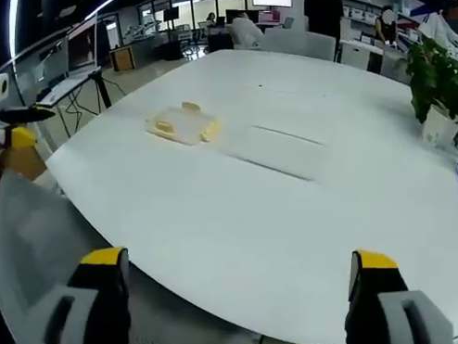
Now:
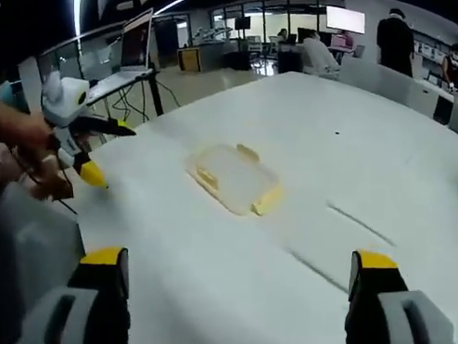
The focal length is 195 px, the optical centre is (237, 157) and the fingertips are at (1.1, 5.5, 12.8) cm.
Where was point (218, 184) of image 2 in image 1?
[173, 129]
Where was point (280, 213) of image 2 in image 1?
[221, 137]
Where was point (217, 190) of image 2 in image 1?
[172, 133]
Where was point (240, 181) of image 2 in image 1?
[188, 125]
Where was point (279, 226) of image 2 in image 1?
[222, 144]
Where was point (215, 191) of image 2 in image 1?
[171, 134]
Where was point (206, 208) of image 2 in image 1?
[165, 148]
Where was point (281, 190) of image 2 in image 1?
[220, 124]
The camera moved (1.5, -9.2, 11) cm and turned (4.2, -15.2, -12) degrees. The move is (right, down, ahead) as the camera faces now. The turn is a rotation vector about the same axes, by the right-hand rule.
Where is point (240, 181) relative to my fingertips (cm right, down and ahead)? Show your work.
Match in image 1: (188, 125)
Lens distortion: small
Corrected for the turn = (188, 125) rotated by (-4.2, 15.2, 12) degrees = (247, 136)
Shift in y = 136 - 181 = -45 px
Pixels from centre = 136 - 157 = -21 px
Depth = (focal length * move down - pixels from centre * move ahead) / shift = (195 * (-9.2) - (-21) * 11) / (-45) = (-1794 - (-231)) / (-45) = -1563 / (-45) = 34.7 cm
Right of the camera = (x - centre x) * depth / focal length = (240 - 237) * 34.7 / 195 = 0.5 cm
Down from the camera = (y - centre y) * depth / focal length = (181 - 157) * 34.7 / 195 = 4.3 cm
From the fingertips = (right, down, depth) - fingertips = (0.5, 4.3, 34.7) - (1.1, 5.5, 12.8) = (-0.6, -1.2, 21.9) cm
Between the fingers? no
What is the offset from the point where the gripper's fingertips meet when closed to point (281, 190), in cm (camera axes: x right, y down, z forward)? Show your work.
Match in image 1: (220, 124)
Lens distortion: small
Corrected for the turn = (220, 124) rotated by (-4.2, 15.2, 12) degrees = (278, 141)
Shift in y = 141 - 190 = -49 px
Pixels from centre = 141 - 157 = -16 px
Depth = (focal length * move down - pixels from centre * move ahead) / shift = (195 * (-9.2) - (-16) * 11) / (-49) = (-1794 - (-176)) / (-49) = -1618 / (-49) = 33.0 cm
Right of the camera: about 7.7 cm
Down from the camera: about 5.7 cm
From the fingertips = (right, down, depth) - fingertips = (7.7, 5.7, 33.0) - (1.1, 5.5, 12.8) = (6.6, 0.2, 20.2) cm
Between the fingers? no
